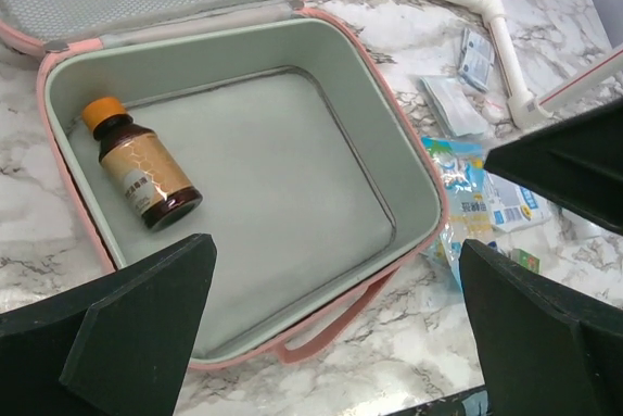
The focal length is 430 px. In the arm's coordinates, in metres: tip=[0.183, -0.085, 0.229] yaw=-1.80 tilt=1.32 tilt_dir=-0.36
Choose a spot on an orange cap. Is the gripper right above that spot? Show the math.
Orange cap: at (104, 108)
Spot straight below the gripper: (214, 324)
Error right in the image ≈ -0.104 m
Error up in the image ≈ 0.137 m
Image right, in the arm's axes = (cos(yaw), sin(yaw)) = (cos(-1.80), sin(-1.80)) = (-0.227, -0.974)
Image up, in the arm's axes = (-sin(yaw), cos(yaw)) = (0.974, -0.227)
Move = error right × image right + error up × image up = -0.104 × (-0.227, -0.974) + 0.137 × (0.974, -0.227) = (0.157, 0.070) m
Target = tip + move = (0.183, -0.085) + (0.157, 0.070) = (0.340, -0.015) m
Length of the move = √(0.157² + 0.070²) = 0.172 m
Lined up (within 0.02 m)? 0.172 ≥ 0.02, so no
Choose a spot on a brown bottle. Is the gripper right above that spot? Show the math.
Brown bottle: at (153, 181)
Spot straight below the gripper: (214, 324)
Error right in the image ≈ -0.062 m
Error up in the image ≈ 0.085 m
Image right, in the arm's axes = (cos(yaw), sin(yaw)) = (cos(-1.80), sin(-1.80)) = (-0.227, -0.974)
Image up, in the arm's axes = (-sin(yaw), cos(yaw)) = (0.974, -0.227)
Move = error right × image right + error up × image up = -0.062 × (-0.227, -0.974) + 0.085 × (0.974, -0.227) = (0.097, 0.041) m
Target = tip + move = (0.183, -0.085) + (0.097, 0.041) = (0.280, -0.044) m
Length of the move = √(0.097² + 0.041²) = 0.105 m
Lined up (within 0.02 m)? 0.105 ≥ 0.02, so no
